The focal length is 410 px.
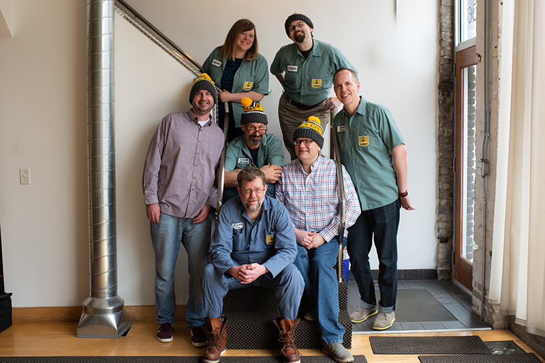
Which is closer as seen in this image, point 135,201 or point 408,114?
point 135,201

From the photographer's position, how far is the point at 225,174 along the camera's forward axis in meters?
3.00

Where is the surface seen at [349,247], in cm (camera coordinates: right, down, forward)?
(58, 50, 307)

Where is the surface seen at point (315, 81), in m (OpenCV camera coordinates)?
(0.33, -0.77, 3.17)

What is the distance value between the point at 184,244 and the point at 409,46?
114 inches

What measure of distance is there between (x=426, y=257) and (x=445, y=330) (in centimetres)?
132

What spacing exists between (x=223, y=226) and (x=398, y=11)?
9.33ft

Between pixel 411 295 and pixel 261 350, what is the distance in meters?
1.65

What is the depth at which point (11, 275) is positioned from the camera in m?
3.26

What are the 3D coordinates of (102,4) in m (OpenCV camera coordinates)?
(-1.21, -1.27, 2.94)

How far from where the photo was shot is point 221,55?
3.21 m

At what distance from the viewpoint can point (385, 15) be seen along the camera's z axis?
13.3 feet

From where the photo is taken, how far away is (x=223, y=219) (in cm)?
271

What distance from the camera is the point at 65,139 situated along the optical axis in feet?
10.5

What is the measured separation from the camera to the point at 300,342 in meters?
2.73

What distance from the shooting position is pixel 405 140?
4129 mm

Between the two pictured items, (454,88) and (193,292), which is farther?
(454,88)

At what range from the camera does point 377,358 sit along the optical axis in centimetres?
262

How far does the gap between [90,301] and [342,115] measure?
2.32 m

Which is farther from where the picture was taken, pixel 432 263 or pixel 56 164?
pixel 432 263

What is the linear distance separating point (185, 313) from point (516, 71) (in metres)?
2.83
